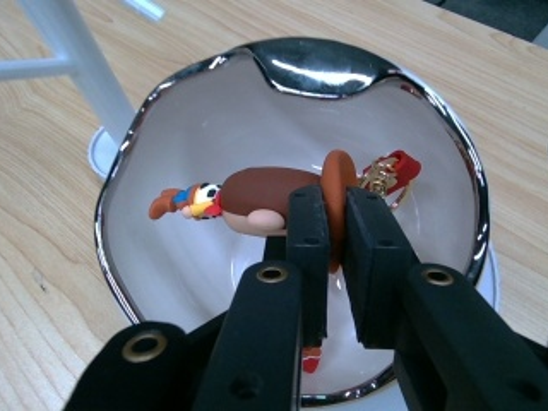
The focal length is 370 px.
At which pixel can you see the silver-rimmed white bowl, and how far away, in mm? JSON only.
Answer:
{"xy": [197, 110], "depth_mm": 155}

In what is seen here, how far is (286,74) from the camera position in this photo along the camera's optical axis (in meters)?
0.116

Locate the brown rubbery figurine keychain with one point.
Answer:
[283,199]

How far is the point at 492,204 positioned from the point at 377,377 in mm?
154

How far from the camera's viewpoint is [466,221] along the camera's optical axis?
11.4 centimetres

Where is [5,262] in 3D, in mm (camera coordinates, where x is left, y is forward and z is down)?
(155, 228, 33)

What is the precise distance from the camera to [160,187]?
0.535 ft

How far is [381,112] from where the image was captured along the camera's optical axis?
0.498 ft

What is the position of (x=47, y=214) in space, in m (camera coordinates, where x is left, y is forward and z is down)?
(0.140, 0.241, 0.006)

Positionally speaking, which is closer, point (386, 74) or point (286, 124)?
point (386, 74)

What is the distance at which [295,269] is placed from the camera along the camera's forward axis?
7.4cm

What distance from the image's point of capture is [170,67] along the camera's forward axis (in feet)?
0.976

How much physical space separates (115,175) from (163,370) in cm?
10.0

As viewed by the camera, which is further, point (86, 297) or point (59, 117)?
point (59, 117)

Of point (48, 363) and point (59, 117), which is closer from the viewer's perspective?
point (48, 363)

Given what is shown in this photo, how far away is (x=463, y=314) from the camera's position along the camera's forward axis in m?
0.058

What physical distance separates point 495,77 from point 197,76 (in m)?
0.232

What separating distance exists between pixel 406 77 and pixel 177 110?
0.086m

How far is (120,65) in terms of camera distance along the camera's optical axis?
0.304m
